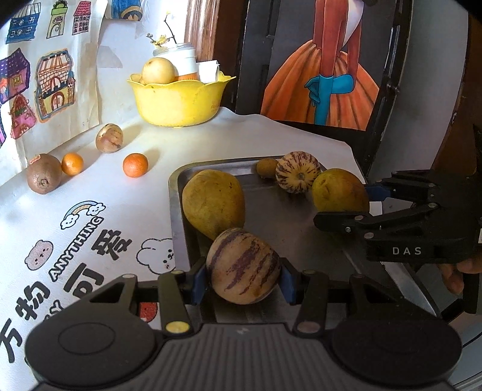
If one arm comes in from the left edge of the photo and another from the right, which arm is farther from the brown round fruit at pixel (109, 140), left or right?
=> right
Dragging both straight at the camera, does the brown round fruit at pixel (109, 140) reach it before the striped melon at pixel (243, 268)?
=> no
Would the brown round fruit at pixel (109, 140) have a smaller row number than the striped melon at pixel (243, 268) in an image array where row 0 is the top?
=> yes
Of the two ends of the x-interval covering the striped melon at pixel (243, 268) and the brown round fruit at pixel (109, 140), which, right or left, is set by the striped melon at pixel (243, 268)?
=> right
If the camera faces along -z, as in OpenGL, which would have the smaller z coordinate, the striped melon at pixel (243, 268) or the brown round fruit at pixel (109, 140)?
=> the brown round fruit
